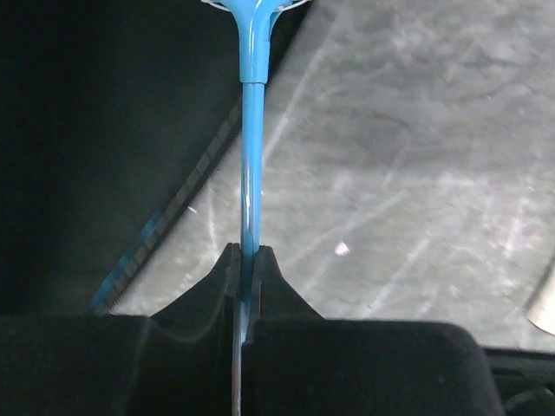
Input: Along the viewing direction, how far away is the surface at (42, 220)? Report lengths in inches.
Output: 9 inches
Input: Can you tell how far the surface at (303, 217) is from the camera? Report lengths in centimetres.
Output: 25 centimetres
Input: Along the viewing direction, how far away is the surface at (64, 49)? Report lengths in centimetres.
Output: 20 centimetres
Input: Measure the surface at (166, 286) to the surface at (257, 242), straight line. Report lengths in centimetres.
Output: 15 centimetres
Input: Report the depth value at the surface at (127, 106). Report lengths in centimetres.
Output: 21 centimetres
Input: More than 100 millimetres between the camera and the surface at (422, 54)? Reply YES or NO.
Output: YES
